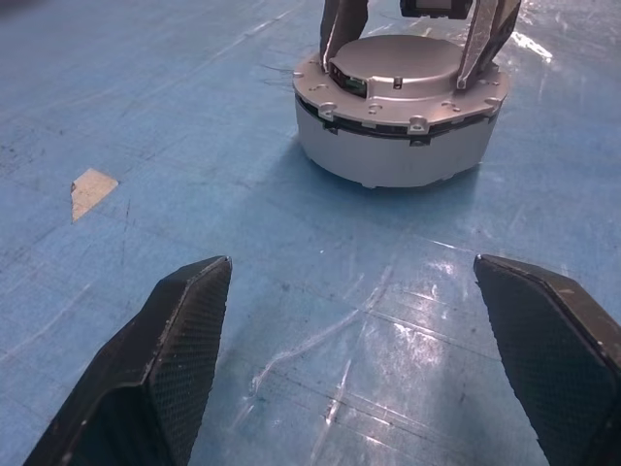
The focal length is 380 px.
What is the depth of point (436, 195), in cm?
17.4
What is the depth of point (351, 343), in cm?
13.0
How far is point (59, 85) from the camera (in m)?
0.27
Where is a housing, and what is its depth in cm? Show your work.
Location: (398, 147)
Opposite edges: (295, 94), (506, 94)
Apparent span = 506 - 295 = 211 px
True span: about 8.5 cm
Distance = focal length * true span / apparent span = 380 * 8.5 / 211 = 15.3 cm
